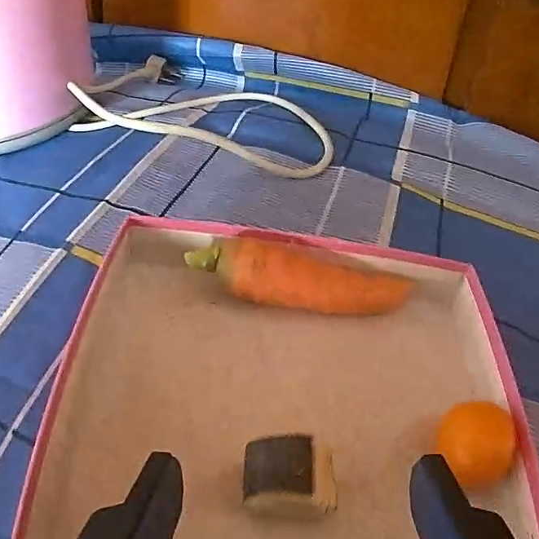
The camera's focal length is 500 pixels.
Q: Compute the real length of the carrot. No need to be exact. Tell me briefly.
A: Somewhere around 110 mm.
Q: For my lab report, what is the width of the carrot? No need to be exact. Tell me briefly.
A: 28 mm or so.
Q: I'd like to know the distance between the pink-rimmed tray near [169, 364] and the carrot near [264, 272]. No need to be exact. Tell me briefly.
A: I'd say 62 mm.
